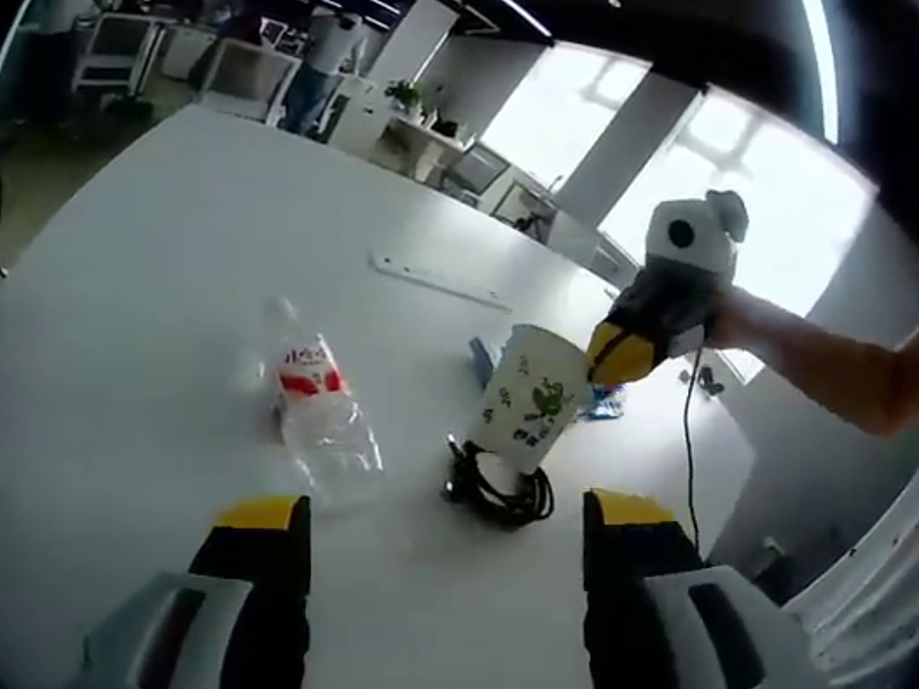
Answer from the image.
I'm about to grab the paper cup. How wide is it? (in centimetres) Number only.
5.7
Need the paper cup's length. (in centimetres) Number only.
8.3
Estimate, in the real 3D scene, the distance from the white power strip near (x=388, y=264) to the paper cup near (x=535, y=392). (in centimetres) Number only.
38.8
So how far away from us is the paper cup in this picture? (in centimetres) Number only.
21.5
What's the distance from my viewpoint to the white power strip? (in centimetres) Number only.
54.8
